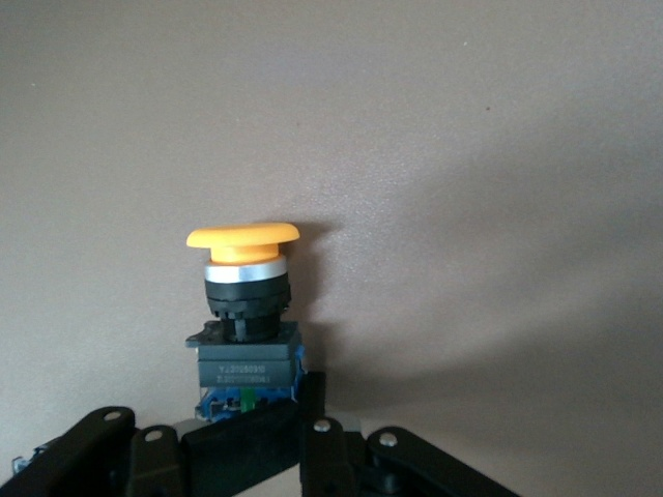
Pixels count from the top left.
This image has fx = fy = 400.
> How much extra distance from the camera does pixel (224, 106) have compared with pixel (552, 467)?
Pixel (224, 106) is 0.033 m farther back.
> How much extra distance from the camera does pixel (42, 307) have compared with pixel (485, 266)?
Pixel (42, 307) is 0.077 m farther back.
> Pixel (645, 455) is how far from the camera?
Approximately 0.128 m.
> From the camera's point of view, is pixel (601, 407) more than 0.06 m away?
Yes.
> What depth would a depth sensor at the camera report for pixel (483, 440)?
Approximately 0.144 m.
